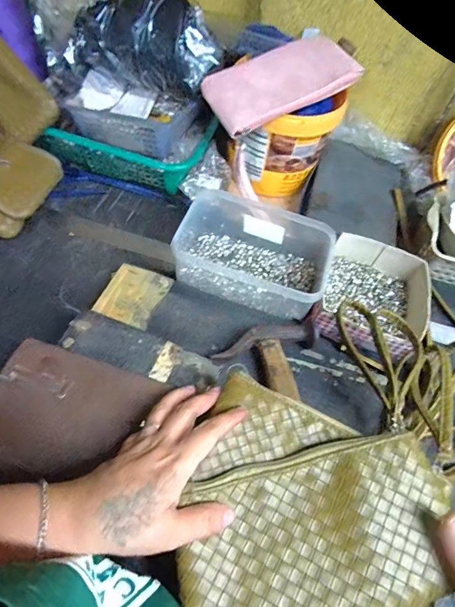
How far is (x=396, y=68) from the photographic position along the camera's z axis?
0.611m

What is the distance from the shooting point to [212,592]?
0.843 ft

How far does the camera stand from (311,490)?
0.961 feet

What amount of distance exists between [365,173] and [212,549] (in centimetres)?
62.1

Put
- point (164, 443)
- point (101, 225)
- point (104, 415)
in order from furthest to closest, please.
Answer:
point (101, 225), point (104, 415), point (164, 443)

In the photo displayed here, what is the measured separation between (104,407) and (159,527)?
132mm

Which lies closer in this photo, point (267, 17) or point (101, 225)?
point (101, 225)

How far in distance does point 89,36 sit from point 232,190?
0.951 ft

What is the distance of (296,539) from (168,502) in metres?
0.102

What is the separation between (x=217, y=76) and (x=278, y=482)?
1.676 ft

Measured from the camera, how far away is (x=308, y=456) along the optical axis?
303 mm

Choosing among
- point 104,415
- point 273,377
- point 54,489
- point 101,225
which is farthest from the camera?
point 101,225

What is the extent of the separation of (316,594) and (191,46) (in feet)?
1.962

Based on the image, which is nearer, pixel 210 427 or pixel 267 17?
pixel 210 427

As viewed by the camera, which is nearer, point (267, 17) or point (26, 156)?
point (26, 156)

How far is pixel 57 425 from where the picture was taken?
1.088 feet

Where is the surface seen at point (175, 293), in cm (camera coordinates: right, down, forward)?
(-6.7, -1.2, 48.4)

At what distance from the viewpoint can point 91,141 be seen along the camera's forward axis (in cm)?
56.7

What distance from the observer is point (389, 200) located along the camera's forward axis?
2.048 ft

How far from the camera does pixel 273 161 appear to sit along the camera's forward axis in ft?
1.924

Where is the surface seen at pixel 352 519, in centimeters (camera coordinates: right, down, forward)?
(9.2, 16.0, 28.0)

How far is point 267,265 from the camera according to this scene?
0.545 metres

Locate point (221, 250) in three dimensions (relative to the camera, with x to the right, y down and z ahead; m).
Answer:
(-0.009, -0.077, 0.551)
